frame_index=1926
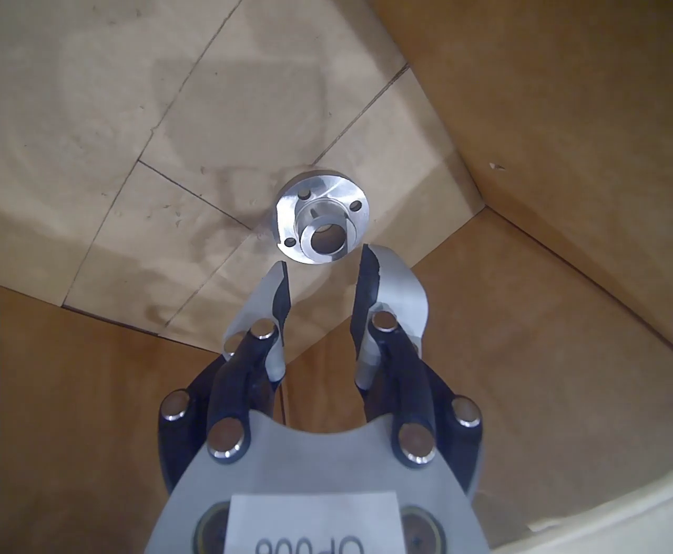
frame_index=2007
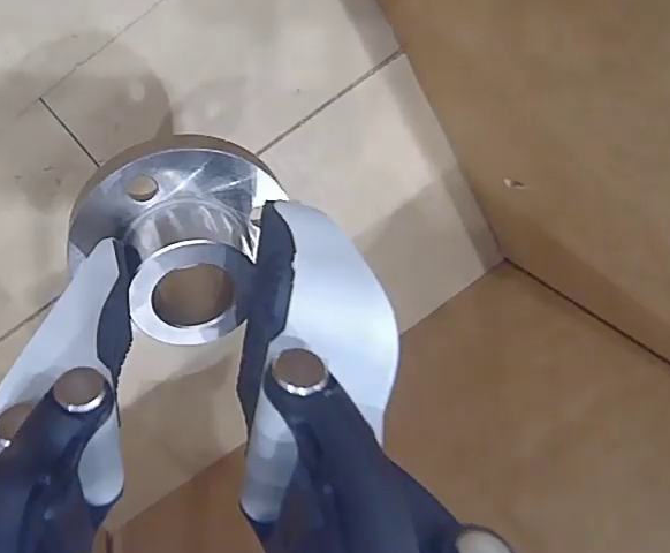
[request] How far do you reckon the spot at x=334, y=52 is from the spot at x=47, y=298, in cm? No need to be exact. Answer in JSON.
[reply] {"answer_cm": 14}
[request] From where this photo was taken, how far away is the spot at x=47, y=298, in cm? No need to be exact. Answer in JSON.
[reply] {"answer_cm": 19}
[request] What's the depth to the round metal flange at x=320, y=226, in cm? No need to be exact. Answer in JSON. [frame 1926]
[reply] {"answer_cm": 13}
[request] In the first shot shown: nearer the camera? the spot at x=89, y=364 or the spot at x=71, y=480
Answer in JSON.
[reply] {"answer": "spot at x=71, y=480"}
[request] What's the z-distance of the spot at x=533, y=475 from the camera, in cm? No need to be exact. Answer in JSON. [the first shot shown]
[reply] {"answer_cm": 10}
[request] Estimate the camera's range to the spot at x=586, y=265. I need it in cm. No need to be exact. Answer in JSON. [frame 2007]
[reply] {"answer_cm": 21}
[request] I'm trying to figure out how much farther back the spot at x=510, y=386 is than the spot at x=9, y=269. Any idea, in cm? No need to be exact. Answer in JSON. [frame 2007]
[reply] {"answer_cm": 4}
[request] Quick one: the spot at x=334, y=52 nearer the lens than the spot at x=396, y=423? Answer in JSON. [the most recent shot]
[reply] {"answer": true}
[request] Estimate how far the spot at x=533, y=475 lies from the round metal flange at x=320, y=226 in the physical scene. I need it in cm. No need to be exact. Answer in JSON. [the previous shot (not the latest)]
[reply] {"answer_cm": 15}
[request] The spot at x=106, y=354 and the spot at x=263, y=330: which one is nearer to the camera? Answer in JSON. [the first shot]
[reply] {"answer": "spot at x=263, y=330"}
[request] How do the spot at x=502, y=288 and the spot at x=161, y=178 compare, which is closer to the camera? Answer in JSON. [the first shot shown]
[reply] {"answer": "spot at x=161, y=178"}
